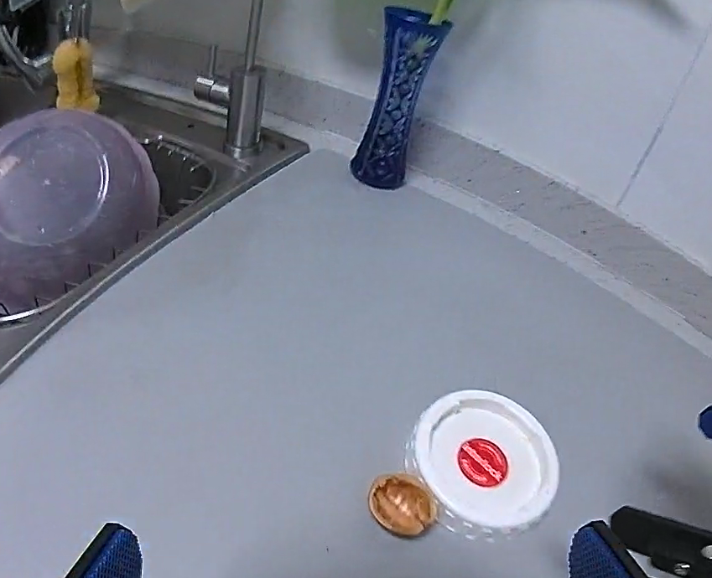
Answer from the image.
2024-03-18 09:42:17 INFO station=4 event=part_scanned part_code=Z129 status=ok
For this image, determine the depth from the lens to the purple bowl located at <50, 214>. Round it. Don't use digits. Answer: Thirty-five centimetres.
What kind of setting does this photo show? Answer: It shows a kitchen counter beside a sink.
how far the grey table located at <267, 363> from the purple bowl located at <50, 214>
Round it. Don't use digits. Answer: Twenty-two centimetres.
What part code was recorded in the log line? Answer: Z129
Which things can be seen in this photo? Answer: Vase, sink, faucet, purple bowl, white lid, walnut shell, gripper fingers
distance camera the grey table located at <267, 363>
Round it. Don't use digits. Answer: Thirty-two centimetres.
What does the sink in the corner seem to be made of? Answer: Stainless steel
